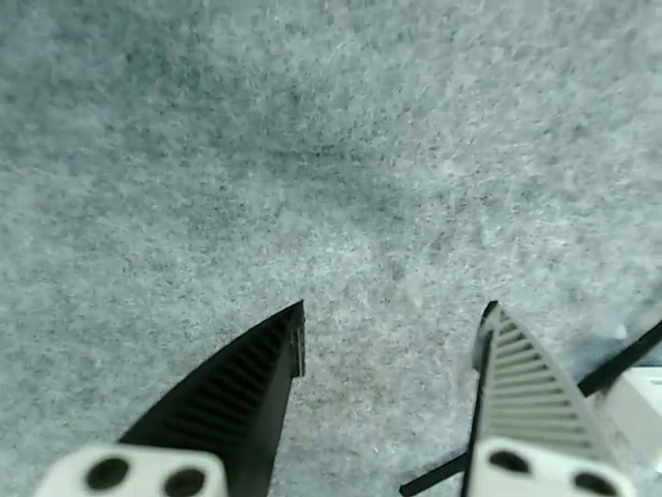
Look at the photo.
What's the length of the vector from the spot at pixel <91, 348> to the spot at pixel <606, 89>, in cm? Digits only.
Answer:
17.1
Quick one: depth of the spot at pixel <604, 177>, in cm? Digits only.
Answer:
13.1
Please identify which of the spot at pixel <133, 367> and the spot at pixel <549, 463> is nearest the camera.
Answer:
spot at pixel <549, 463>
